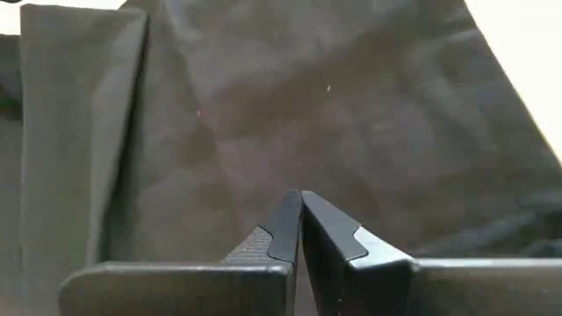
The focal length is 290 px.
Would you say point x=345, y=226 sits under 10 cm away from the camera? yes
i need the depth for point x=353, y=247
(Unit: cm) Close to 6.4 cm.
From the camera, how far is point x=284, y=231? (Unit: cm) Its depth is about 7.1 cm.
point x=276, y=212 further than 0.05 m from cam yes
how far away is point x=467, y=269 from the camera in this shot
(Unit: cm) Looks like 3.4 cm.
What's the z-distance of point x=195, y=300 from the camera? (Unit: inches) Close to 1.4 in.
